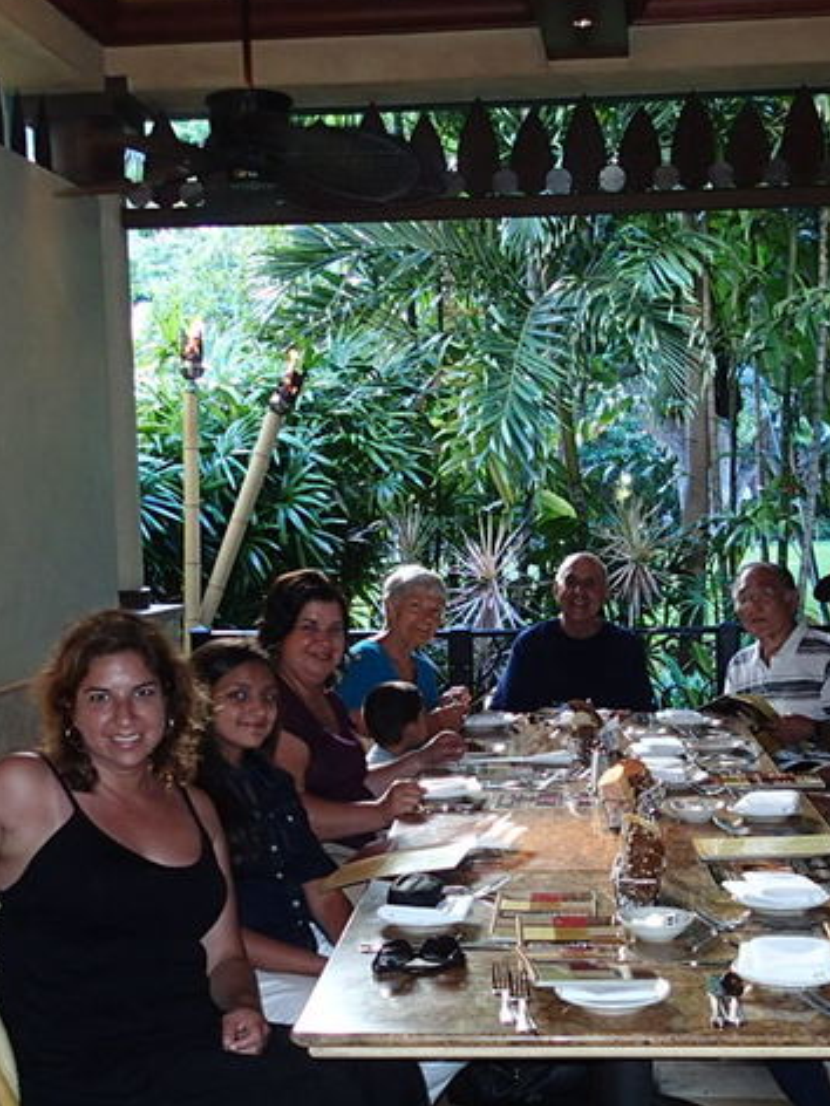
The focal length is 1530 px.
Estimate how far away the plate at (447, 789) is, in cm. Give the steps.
Endpoints: (421, 788), (482, 789)
Physical size ≈ 14.6 cm
Apparent size = √((482 - 421)² + (789 - 788)²) = 61 px
Distance from the camera = focal length × physical size / apparent size = 1530 × 14.6 / 61 = 366.2 cm
